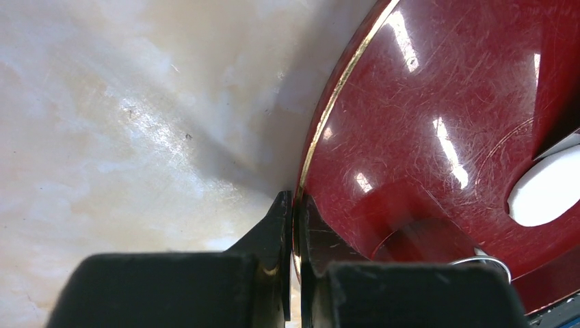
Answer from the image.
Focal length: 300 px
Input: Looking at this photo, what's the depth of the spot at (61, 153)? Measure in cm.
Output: 11.3 centimetres.
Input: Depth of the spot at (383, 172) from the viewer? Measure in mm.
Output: 152 millimetres.
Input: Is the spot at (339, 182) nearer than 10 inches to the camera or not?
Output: Yep.
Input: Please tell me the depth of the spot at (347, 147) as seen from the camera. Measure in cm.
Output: 13.8 centimetres.
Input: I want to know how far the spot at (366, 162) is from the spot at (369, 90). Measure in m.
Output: 0.037 metres.
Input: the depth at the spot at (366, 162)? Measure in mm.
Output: 145 millimetres.
